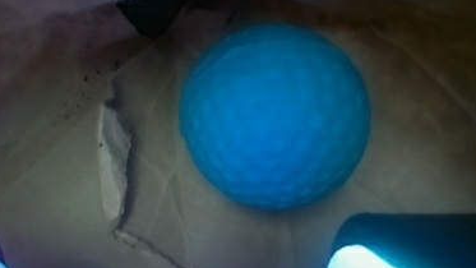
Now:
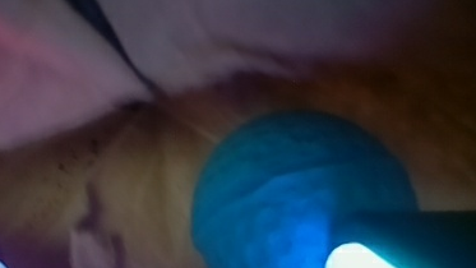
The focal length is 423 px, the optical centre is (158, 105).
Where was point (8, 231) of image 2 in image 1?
[33, 121]
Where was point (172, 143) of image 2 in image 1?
[180, 66]
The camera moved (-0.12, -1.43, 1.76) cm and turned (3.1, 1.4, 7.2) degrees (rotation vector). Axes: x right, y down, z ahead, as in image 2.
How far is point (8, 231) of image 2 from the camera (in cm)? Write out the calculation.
In image 1: (33, 121)
Lens distortion: small
Corrected for the turn = (33, 121) rotated by (-3.1, -1.4, -7.2) degrees = (26, 161)
Shift in y = 161 - 231 = -70 px
Pixels from centre = 161 - 105 = 56 px
Depth = (focal length · move down - pixels from centre · move ahead) / shift = (423 · (-1.43) - 56 · 1.76) / (-70) = (-604.89 - 98.56) / (-70) = -703.45 / (-70) = 10.0 cm
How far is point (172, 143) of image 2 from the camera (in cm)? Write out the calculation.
In image 1: (180, 66)
Lens distortion: small
Corrected for the turn = (180, 66) rotated by (-3.1, -1.4, -7.2) degrees = (166, 87)
Shift in y = 87 - 143 = -56 px
Pixels from centre = 87 - 105 = -18 px
Depth = (focal length · move down - pixels from centre · move ahead) / shift = (423 · (-1.43) - (-18) · 1.76) / (-56) = (-604.89 - (-31.68)) / (-56) = -573.21 / (-56) = 10.2 cm
